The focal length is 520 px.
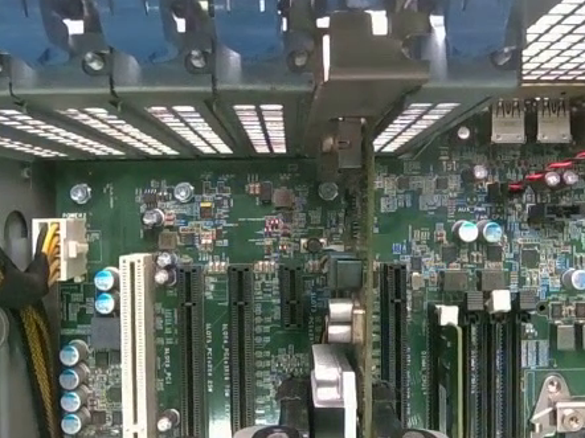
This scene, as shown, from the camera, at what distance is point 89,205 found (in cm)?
21.4

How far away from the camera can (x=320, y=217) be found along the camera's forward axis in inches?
8.39

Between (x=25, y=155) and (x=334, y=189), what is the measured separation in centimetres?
11.6

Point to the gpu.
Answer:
[334,409]

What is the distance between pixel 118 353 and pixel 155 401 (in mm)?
25

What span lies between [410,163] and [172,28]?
136 millimetres

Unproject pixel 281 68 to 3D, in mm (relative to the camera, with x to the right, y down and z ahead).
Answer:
(-2, -30, 105)

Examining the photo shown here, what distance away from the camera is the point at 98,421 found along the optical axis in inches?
8.35

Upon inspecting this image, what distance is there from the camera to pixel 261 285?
0.213 meters

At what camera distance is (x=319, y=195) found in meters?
0.212

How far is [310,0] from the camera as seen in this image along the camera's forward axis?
0.334ft

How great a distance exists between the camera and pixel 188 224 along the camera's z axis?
0.213m

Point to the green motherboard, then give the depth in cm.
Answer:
(240, 220), 21.3 cm

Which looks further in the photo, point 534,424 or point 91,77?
point 534,424

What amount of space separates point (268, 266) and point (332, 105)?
0.349 ft

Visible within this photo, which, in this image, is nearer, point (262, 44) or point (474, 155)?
point (262, 44)

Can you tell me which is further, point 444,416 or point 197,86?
point 444,416

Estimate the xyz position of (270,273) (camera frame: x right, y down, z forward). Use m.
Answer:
(-0.009, 0.022, 0.213)

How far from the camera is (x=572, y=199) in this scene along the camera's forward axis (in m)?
0.213
